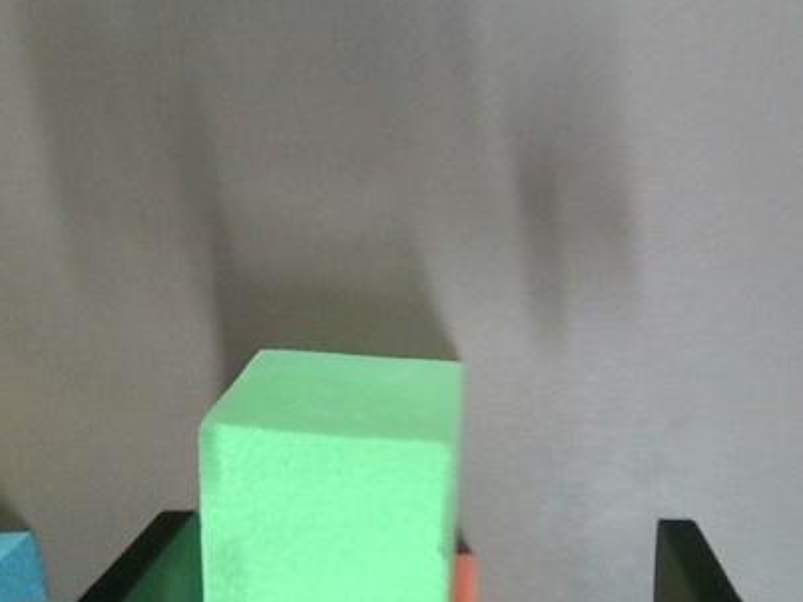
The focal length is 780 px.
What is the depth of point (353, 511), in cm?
16.7
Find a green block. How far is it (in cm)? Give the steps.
Position in the image: (327, 451)
Edge pixels: (202, 505), (454, 520)
Size in pixels = sqrt((454 - 202)^2 + (520 - 505)^2) = 252 px
Physical size: about 5.5 cm
Depth = focal length * physical size / size in pixels = 780 * 5.5 / 252 = 17.0 cm
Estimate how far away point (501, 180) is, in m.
0.220
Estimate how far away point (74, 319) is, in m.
0.232
